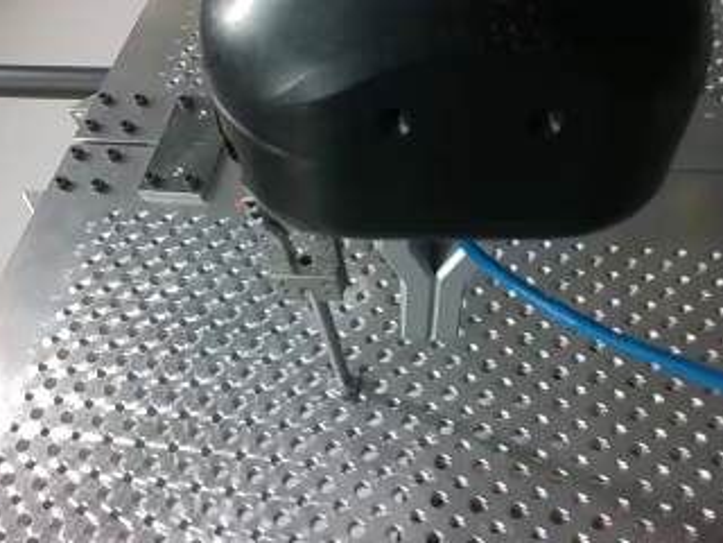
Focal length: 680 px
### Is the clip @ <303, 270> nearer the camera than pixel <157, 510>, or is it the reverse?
the clip @ <303, 270>

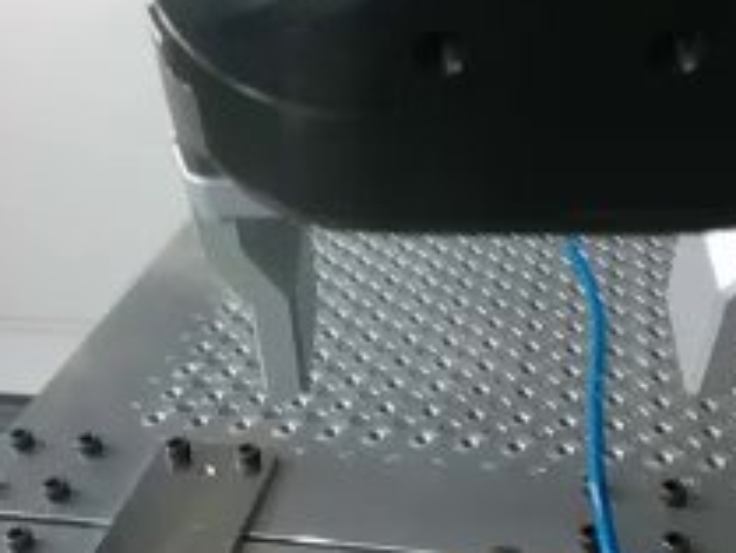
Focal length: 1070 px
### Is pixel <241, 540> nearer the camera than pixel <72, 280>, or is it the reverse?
pixel <241, 540>

